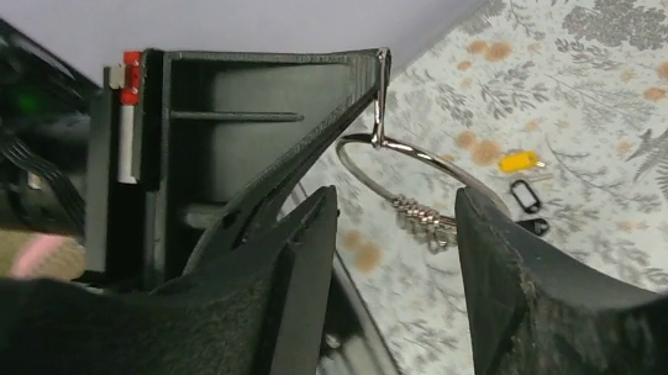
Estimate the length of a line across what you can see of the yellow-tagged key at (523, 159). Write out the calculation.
True size ≈ 4.7 cm
Endpoints: (498, 165), (537, 157)
Apparent size = √((537 − 498)² + (165 − 157)²) = 40 px
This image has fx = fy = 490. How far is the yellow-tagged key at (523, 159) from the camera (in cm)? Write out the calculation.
Distance = focal length × true size ÷ apparent size = 490 × 4.7 ÷ 40 = 57.6 cm
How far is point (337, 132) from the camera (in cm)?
18.7
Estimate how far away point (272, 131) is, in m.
0.183
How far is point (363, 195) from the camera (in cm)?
67.8
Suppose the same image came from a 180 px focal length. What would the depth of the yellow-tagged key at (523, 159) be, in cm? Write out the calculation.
Distance = focal length × true size ÷ apparent size = 180 × 4.7 ÷ 40 = 21.1 cm
